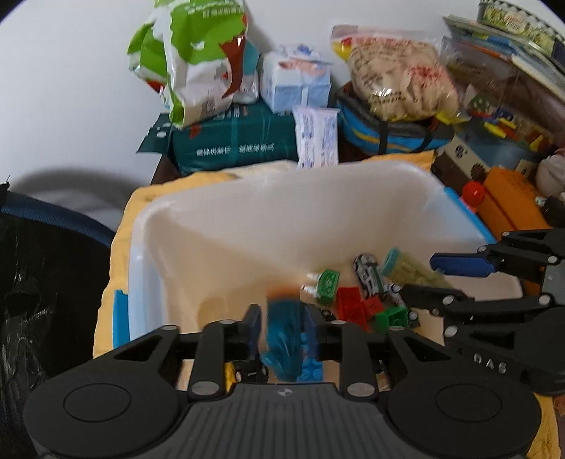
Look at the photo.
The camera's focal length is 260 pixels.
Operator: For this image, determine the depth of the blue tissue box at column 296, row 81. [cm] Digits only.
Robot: 36.1
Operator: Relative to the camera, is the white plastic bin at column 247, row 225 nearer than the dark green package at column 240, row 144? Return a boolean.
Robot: True
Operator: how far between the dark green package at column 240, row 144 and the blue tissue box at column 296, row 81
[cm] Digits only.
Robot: 14.3
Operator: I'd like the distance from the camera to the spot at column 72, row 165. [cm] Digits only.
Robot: 54.5
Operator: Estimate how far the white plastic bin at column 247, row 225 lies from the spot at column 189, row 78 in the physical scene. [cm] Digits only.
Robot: 27.9
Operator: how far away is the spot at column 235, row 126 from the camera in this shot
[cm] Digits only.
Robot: 38.7
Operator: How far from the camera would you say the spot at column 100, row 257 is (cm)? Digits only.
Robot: 53.1
